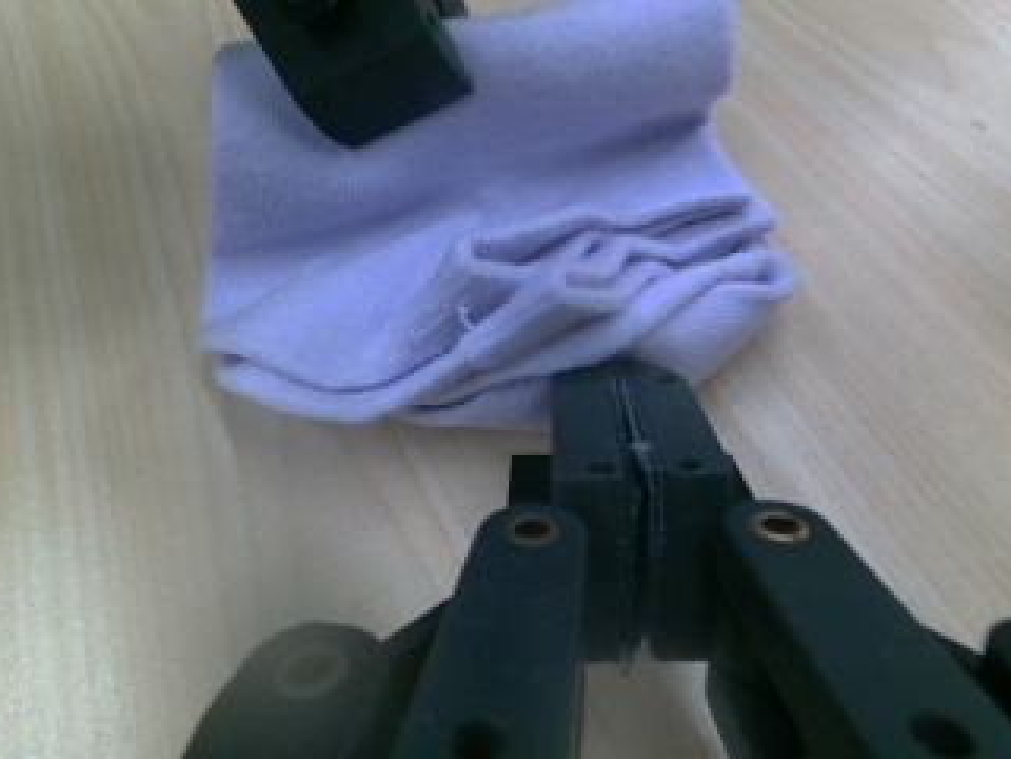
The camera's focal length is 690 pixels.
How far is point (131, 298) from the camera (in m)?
0.14
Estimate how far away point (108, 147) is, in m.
0.16
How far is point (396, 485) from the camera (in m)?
0.11
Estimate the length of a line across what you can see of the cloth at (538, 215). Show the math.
True span ~ 8.5 cm
Edge pixels: (208, 259), (747, 188)
Span in the image = sqrt((747 - 208)**2 + (259 - 188)**2) = 544 px
